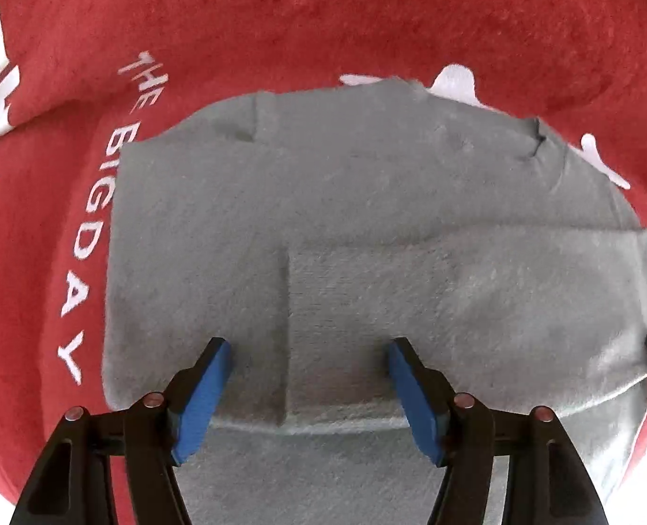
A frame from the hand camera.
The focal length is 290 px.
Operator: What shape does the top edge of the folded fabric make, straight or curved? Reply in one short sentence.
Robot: Its top edge is curved.
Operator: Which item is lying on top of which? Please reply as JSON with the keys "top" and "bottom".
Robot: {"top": "grey garment", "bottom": "red cloth"}
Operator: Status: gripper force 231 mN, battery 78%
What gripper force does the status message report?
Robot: 231 mN
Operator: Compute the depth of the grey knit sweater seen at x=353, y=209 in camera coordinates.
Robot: 13.9 centimeters
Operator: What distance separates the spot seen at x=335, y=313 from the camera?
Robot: 12.2 centimeters
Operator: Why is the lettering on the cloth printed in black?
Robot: It isn't black; the lettering is white.
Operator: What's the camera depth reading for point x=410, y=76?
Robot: 18.5 centimeters
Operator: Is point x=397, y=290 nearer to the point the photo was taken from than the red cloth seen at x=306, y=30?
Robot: yes
